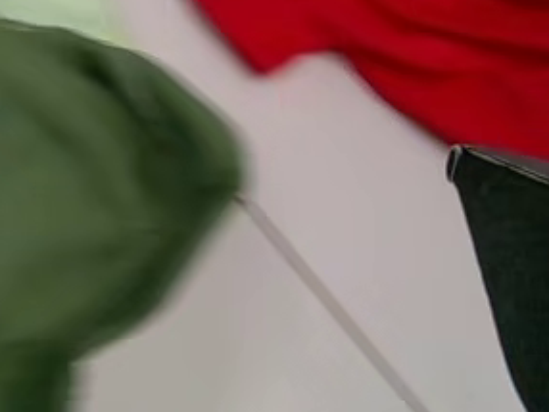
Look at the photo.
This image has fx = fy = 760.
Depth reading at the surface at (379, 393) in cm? 24.2
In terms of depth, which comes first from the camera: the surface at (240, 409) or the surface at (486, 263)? surface at (486, 263)
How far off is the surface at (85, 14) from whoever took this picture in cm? 26.8
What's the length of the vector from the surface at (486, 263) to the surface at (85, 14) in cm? 20.6
